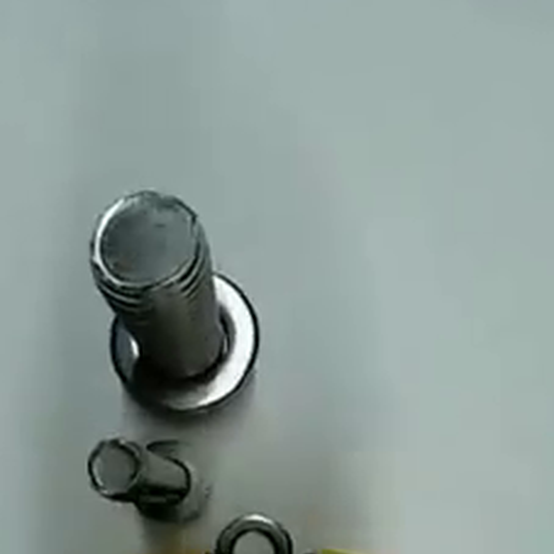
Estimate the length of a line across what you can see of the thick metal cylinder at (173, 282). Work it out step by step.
Physical size ≈ 1.8 cm
Edges: (105, 297), (213, 275)
Apparent size = sqrt((213 - 105)^2 + (297 - 275)^2) = 110 px
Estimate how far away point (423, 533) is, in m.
0.12
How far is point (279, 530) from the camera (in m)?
0.13
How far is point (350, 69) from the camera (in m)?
0.18
